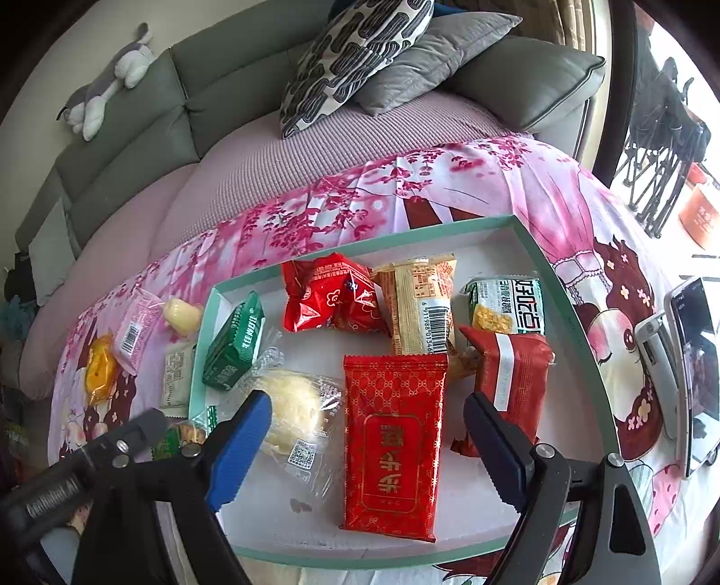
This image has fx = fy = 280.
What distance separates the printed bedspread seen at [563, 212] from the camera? It's 9.0 inches away.
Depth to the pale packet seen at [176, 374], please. Maybe 8.4 inches.
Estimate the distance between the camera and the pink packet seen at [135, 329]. About 10.0 inches.
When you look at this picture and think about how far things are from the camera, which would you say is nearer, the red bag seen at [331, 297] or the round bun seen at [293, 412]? The round bun is the nearer one.
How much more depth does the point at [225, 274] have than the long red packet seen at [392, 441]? The point at [225, 274] sits 5.7 inches further back.
